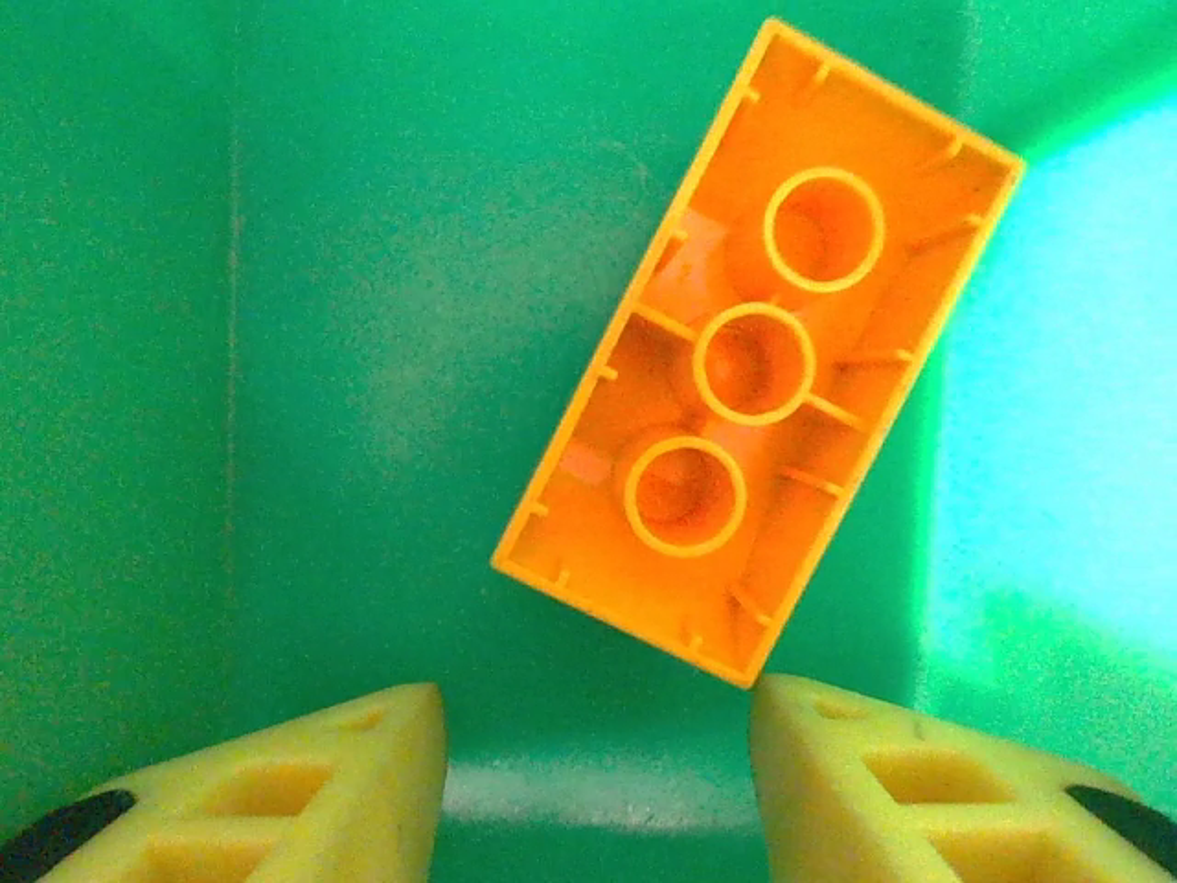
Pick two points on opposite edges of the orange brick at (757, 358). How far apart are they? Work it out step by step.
Real span ≈ 6.1 cm
Edges: (619, 628), (896, 90)
Span in the image = √((896 - 619)² + (628 - 90)²) = 605 px
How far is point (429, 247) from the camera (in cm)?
9.7
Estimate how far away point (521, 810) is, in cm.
10.4
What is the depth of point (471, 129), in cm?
9.7
